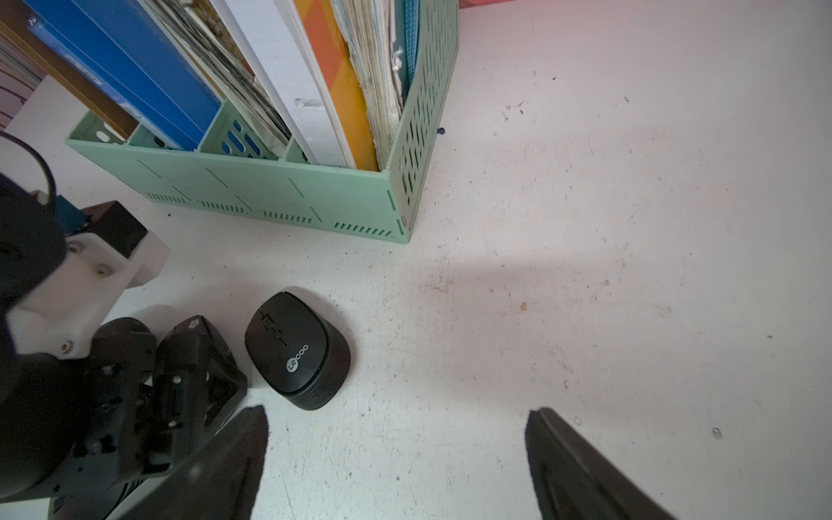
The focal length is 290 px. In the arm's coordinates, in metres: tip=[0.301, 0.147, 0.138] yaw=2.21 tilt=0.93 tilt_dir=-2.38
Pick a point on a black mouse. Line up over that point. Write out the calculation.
Black mouse: at (299, 349)
Spot straight below the gripper: (432, 419)
Offset right in the picture ~ -0.094 m
Offset up in the picture ~ 0.043 m
Picture right, in the arm's axes = (cos(yaw), sin(yaw)) = (cos(2.21), sin(2.21)) = (-0.597, 0.803)
Picture up, in the arm's axes = (-sin(yaw), cos(yaw)) = (-0.803, -0.597)
Move = offset right * picture right + offset up * picture up = -0.094 * (-0.597, 0.803) + 0.043 * (-0.803, -0.597) = (0.022, -0.101) m
Target = tip + move = (0.301, 0.147) + (0.022, -0.101) = (0.323, 0.046) m
Distance to move = sqrt(0.022**2 + (-0.101)**2) = 0.103 m
Lined up already (within 0.02 m)? 0.103 >= 0.02, so no
